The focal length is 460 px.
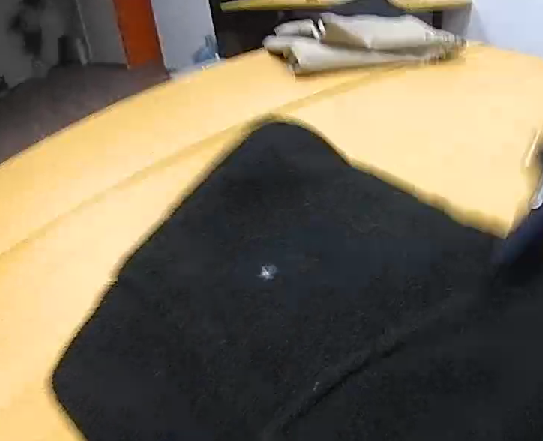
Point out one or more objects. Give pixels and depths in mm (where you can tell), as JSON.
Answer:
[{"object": "black fleece garment", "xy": [370, 389]}, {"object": "folded beige garment", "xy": [363, 40], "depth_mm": 745}]

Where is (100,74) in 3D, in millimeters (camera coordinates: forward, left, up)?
(5285, 2121, 1853)

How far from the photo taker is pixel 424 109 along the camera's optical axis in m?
0.58

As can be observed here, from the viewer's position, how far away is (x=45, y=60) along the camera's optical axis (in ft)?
20.11

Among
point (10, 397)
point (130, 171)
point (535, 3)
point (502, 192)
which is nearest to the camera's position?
point (10, 397)

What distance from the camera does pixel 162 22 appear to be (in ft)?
15.13

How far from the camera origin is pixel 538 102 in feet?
1.88

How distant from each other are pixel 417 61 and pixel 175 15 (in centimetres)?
415.2

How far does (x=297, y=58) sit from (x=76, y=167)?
0.40 meters

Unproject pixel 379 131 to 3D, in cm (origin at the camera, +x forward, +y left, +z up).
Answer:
(53.0, -12.2, 10.7)

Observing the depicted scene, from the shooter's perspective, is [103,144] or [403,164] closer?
[403,164]

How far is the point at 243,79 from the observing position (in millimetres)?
828

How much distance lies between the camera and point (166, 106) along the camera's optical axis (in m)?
0.77

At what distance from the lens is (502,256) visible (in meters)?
0.18

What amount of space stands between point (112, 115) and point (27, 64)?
655.8 centimetres

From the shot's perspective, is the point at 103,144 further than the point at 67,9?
No

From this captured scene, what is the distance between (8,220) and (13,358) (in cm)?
28.2

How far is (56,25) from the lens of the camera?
19.671 feet
